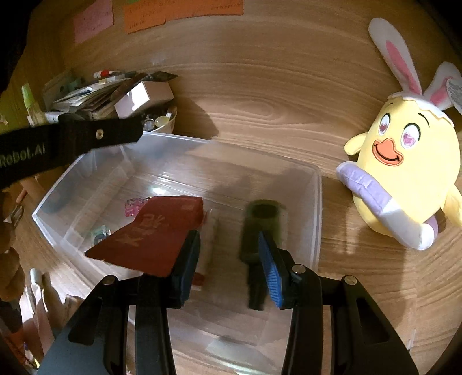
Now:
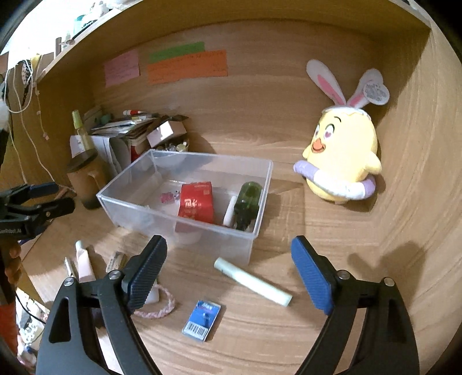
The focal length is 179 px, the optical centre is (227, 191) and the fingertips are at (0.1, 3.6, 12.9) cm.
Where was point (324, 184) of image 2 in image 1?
[392, 224]
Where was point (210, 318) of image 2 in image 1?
out of view
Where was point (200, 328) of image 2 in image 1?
out of view
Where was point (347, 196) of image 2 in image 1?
[417, 248]
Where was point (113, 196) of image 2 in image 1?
[55, 210]
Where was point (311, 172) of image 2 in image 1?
[378, 200]
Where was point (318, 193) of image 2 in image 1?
[369, 223]
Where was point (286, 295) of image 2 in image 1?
out of view
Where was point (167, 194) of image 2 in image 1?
[135, 203]
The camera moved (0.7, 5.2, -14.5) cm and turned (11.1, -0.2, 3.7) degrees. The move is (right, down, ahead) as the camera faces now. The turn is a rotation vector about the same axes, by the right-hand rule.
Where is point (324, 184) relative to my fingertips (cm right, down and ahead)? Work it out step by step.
Match in image 1: (392, 224)
Lens distortion: too large to triangulate
Depth by eye ≈ 24.4 cm
Right of the camera ≈ 14.7 cm
Down from the camera ≈ -1.1 cm
Offset = (right, down, depth) − fingertips = (14.7, -1.1, 24.4) − (0.1, 3.6, 12.9) = (14.6, -4.7, 11.5) cm
Between the fingers? no
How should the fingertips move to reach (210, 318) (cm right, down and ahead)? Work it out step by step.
Match in image 1: out of view, so can't triangulate
Depth by eye ≈ 16.3 cm
Right of the camera ≈ -1.9 cm
Down from the camera ≈ 14.2 cm
Offset = (right, down, depth) − fingertips = (-1.9, 14.2, 16.3) − (0.1, 3.6, 12.9) = (-2.0, 10.6, 3.4) cm
Between the fingers? no
